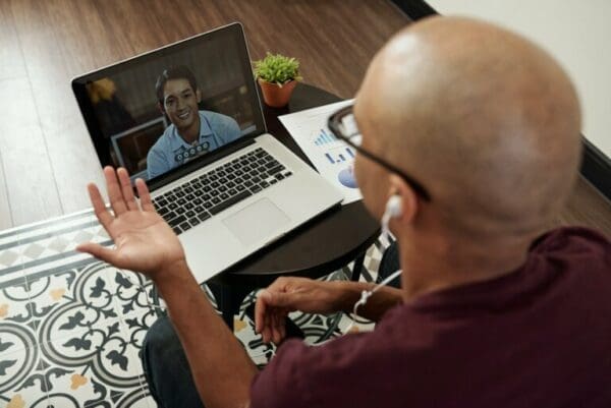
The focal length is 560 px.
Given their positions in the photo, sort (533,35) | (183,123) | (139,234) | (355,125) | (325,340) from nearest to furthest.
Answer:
(355,125) → (139,234) → (183,123) → (325,340) → (533,35)

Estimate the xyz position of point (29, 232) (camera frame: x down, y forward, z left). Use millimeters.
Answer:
(92, 1803, 891)

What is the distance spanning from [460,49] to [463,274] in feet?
0.82

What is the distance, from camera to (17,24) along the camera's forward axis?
2.59 m

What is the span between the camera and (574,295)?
25.2 inches

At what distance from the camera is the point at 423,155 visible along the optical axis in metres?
0.58

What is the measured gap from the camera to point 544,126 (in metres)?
0.55

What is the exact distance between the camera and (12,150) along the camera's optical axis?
2.07 meters

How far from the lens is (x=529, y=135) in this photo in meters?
0.54

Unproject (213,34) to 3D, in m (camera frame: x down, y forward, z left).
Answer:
(-0.34, 1.13, 0.19)

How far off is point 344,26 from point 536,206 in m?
2.43

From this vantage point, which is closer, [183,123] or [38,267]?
[183,123]

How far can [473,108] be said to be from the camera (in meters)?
0.54

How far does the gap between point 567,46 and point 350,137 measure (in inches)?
67.8

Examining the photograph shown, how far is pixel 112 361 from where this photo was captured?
1.51m

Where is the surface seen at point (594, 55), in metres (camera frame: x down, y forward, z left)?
(-0.53, 1.98, -1.02)

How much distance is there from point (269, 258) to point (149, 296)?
27.9 inches

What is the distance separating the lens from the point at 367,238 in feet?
3.69

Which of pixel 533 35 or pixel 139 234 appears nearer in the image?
pixel 139 234

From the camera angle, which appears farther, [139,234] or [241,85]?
[241,85]

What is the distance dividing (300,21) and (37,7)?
1.28m

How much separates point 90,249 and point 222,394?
0.97 ft

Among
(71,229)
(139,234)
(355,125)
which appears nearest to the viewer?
(355,125)
